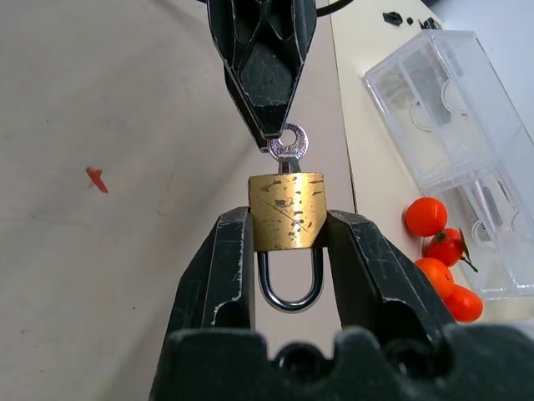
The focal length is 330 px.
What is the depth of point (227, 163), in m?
0.226
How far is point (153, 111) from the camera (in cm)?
20.3
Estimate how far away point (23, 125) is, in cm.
15.6
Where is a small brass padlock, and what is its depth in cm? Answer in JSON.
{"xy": [286, 200], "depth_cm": 9.8}
